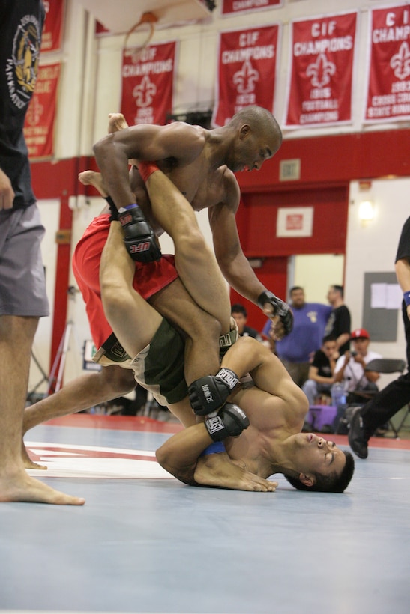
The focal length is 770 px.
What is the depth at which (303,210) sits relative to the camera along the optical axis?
1084 centimetres

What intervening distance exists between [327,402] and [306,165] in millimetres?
3567

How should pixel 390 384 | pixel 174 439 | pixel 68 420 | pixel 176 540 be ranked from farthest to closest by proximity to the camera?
pixel 68 420
pixel 390 384
pixel 174 439
pixel 176 540

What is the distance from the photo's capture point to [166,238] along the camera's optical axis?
1009cm

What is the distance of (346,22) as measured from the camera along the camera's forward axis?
10.2 meters

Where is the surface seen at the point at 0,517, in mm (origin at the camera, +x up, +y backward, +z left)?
(-465, -1708, 453)

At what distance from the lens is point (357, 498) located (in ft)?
8.63

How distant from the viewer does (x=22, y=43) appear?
6.29 ft

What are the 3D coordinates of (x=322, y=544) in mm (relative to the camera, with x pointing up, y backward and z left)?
(-517, -1679, -256)

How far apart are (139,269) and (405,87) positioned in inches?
314

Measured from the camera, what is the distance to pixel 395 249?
32.0 ft

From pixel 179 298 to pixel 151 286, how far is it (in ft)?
0.35

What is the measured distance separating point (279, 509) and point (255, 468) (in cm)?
54

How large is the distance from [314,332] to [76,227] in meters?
4.88

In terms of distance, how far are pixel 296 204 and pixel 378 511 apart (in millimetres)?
8865

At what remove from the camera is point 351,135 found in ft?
33.8

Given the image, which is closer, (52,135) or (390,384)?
(390,384)

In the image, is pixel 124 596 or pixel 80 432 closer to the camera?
pixel 124 596

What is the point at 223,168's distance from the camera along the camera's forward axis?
10.3ft

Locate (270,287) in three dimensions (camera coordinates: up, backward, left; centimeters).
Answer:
(28, -1107, -95)

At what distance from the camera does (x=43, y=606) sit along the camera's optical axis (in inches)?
43.0

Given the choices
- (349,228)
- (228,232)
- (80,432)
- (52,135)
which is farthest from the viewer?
(52,135)

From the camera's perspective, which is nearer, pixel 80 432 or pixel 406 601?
pixel 406 601
